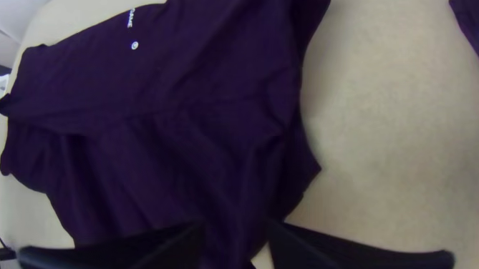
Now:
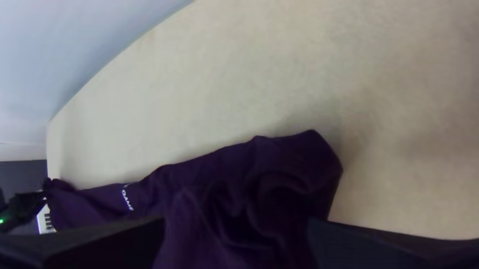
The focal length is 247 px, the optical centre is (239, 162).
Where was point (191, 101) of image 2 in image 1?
out of view
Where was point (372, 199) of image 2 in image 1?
[344, 32]
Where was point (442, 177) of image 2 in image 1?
[394, 34]
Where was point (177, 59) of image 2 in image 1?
out of view
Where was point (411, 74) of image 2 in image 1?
out of view
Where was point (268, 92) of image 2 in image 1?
out of view
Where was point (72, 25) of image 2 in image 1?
out of view
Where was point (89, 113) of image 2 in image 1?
out of view
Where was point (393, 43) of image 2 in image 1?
out of view
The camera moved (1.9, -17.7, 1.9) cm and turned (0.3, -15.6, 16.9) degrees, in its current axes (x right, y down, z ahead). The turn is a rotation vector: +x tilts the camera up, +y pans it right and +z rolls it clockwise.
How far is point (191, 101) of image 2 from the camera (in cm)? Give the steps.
Same point in image 1: out of view, so can't triangulate
Estimated depth ≈ 23.1 cm
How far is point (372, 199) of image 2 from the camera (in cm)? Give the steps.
Same point in image 1: (344, 32)
Lens distortion: too large to triangulate
Estimated depth ≈ 14.5 cm
